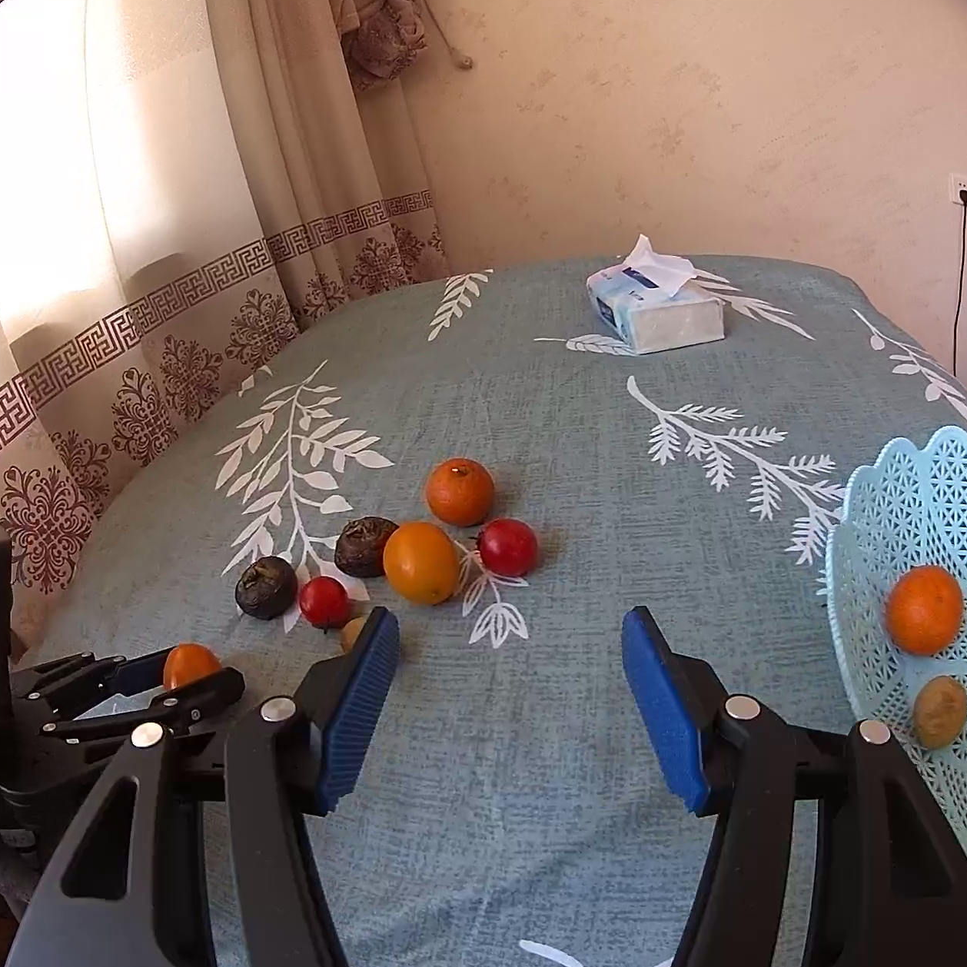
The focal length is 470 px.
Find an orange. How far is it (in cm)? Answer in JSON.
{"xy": [419, 554], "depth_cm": 22.3}
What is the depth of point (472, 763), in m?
0.164
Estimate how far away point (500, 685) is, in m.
0.193
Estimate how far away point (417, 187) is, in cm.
99.8
